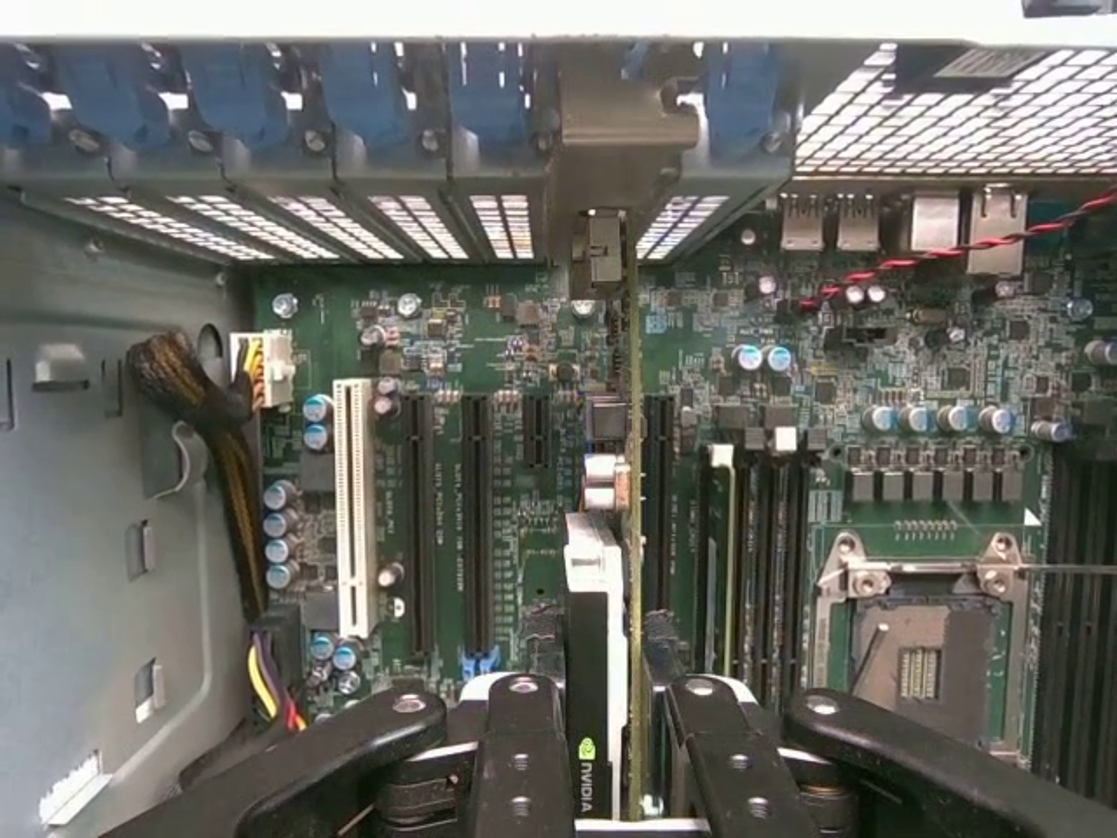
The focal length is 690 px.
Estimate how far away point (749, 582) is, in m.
0.239
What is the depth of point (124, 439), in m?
0.173
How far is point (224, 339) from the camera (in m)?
0.224
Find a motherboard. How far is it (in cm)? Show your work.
Location: (850, 444)
Endpoints: (261, 447), (1050, 500)
Size in the image = sqrt((1050 - 261)^2 + (500 - 447)^2) = 791 px
Physical size ≈ 27.6 cm
Depth = focal length * physical size / size in the image = 690 * 27.6 / 791 = 24.1 cm
